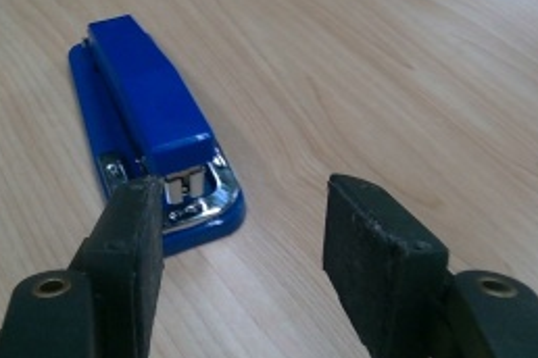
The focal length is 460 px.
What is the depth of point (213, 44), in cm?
26.9
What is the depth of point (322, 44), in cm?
27.2
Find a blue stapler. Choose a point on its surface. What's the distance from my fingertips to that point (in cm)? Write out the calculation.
Where the fingertips would meet: at (245, 215), depth ≈ 11.2 cm
Blue stapler: at (151, 134), depth ≈ 15.6 cm
Forward = object depth − fingertip depth = 15.6 − 11.2 = 4.4 cm
Right of the fingertips ≈ -2.9 cm
Down from the fingertips ≈ -2.5 cm
Distance = √(forward² + right² + down²) = √(4.4² + (-2.9)² + (-2.5)²) = 5.8 cm
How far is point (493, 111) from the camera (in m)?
0.24
